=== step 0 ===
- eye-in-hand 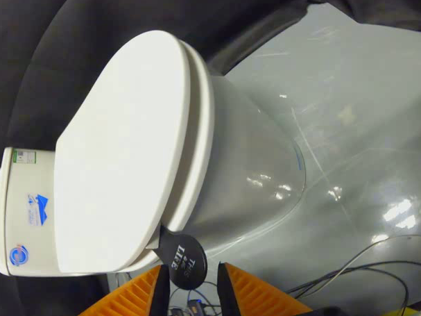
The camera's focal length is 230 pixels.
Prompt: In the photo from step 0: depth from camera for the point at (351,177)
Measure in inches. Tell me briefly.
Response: Around 14.2 inches.

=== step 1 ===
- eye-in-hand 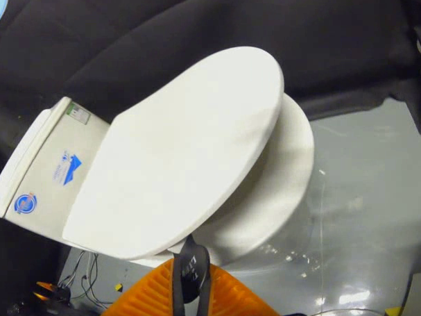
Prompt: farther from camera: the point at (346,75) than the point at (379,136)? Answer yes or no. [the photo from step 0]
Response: Yes

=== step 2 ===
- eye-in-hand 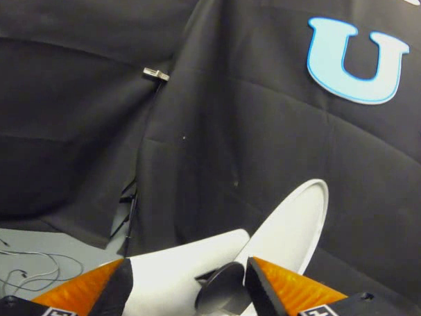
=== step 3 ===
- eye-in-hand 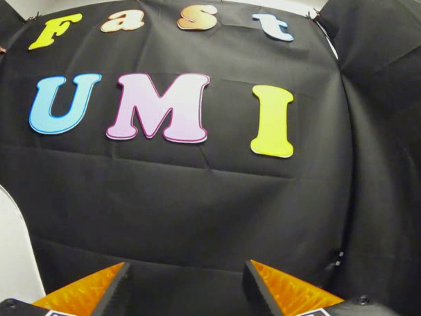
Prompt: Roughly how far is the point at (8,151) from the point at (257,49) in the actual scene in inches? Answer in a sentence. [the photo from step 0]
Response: It's about 28.9 inches.

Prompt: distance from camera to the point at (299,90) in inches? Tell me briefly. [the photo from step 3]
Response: Somewhere near 33.7 inches.

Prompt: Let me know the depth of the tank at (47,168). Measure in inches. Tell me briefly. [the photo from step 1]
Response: Looks like 15.7 inches.

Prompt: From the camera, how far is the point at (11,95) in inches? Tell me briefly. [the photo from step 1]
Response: About 28.1 inches.

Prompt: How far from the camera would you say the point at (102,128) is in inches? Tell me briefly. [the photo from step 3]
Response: About 30.1 inches.

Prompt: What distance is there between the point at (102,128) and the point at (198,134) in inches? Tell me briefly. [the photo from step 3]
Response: Estimated: 14.0 inches.

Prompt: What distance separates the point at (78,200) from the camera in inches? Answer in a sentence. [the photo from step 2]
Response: The camera is 37.5 inches from the point at (78,200).

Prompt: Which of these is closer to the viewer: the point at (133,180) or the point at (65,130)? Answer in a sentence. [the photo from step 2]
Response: The point at (65,130) is closer.

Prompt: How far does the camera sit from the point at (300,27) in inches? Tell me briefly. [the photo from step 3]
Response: Depth: 38.6 inches.

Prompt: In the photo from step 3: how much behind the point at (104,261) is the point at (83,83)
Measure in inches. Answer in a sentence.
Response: It's 7.5 inches deeper.

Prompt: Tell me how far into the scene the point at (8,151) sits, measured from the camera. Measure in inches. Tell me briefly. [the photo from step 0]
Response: 16.2 inches, roughly.

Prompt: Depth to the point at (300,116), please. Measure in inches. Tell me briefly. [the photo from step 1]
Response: Roughly 9.3 inches from the viewpoint.

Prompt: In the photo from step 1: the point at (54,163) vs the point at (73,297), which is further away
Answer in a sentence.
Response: The point at (73,297) is the more distant one.

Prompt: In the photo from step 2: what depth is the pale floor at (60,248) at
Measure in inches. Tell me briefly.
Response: Looks like 33.9 inches.

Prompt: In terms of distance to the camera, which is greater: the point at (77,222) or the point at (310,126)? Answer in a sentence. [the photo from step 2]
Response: I think the point at (77,222).

